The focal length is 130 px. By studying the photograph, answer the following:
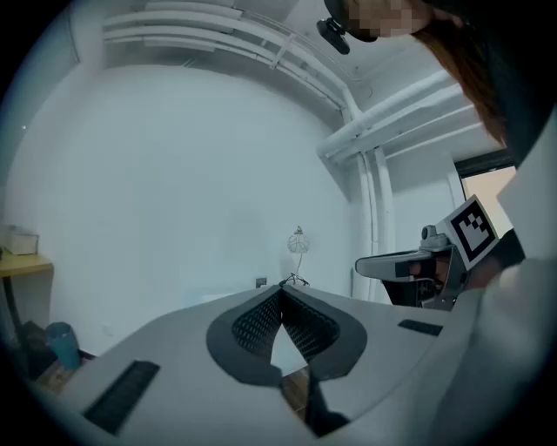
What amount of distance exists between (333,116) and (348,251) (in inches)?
77.62

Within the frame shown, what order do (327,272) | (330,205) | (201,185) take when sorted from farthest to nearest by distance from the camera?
(330,205)
(327,272)
(201,185)

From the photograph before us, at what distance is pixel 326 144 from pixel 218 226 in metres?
1.233

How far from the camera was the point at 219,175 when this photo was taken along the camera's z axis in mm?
775

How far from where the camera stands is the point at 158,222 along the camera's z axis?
1.889 ft

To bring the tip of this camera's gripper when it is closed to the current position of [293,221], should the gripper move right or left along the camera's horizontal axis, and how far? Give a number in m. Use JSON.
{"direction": "right", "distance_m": 0.106}

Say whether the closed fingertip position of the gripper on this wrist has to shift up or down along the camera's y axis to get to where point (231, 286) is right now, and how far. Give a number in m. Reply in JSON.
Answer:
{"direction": "down", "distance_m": 0.335}

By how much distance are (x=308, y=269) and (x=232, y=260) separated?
60.9 centimetres

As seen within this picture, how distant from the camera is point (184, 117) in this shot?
66.3 centimetres

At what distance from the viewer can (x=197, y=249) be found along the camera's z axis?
67.2 cm

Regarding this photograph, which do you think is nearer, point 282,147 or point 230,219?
point 230,219

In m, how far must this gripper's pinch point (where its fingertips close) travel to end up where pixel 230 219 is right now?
0.747

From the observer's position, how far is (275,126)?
1.034 m

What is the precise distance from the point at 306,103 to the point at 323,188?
122.4cm

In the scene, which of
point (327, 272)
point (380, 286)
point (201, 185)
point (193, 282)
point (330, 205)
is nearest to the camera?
point (193, 282)

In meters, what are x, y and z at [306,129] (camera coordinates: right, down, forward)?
(0.301, -1.019, 1.238)

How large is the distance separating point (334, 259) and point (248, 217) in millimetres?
907

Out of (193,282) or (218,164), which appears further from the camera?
(218,164)

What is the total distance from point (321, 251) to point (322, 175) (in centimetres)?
74.5

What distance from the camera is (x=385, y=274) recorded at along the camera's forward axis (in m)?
0.133

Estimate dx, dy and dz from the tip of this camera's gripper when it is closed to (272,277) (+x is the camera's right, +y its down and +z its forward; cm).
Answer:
(-5.1, 32.9, 76.8)

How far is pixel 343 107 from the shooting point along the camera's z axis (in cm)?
119.5

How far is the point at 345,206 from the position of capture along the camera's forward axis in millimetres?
1385

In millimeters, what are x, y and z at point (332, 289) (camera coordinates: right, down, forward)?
(515, 650, 1148)

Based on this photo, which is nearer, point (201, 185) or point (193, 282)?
point (193, 282)

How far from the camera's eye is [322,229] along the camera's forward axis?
1153 mm

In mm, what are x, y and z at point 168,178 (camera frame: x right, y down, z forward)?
(-651, -264, 617)
